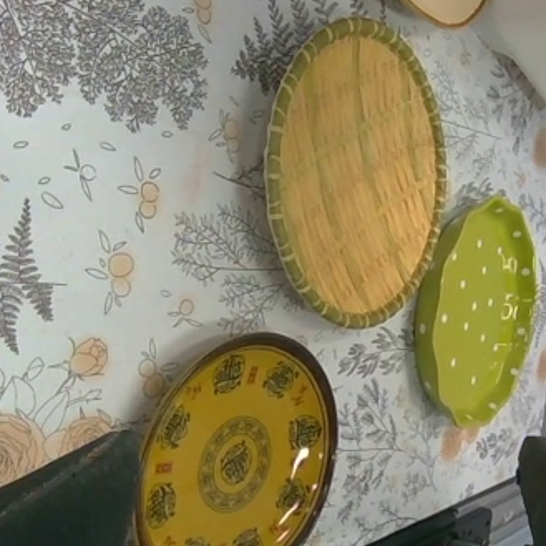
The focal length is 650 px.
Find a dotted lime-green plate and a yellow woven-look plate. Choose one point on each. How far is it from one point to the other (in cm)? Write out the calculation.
Dotted lime-green plate: at (477, 289), depth ~ 55.7 cm
Yellow woven-look plate: at (355, 158), depth ~ 39.9 cm
Gap in the image plane ~ 12.5 cm
Depth gap = 55.7 - 39.9 = 15.8 cm
Straight-line distance = sqrt(gap in the image plane**2 + depth gap**2) = sqrt(12.5**2 + 15.8**2) = 20.1 cm
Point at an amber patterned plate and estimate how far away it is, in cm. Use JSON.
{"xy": [241, 438], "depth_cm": 36.6}
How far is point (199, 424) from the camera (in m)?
0.340
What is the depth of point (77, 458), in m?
0.122
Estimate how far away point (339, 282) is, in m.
0.394
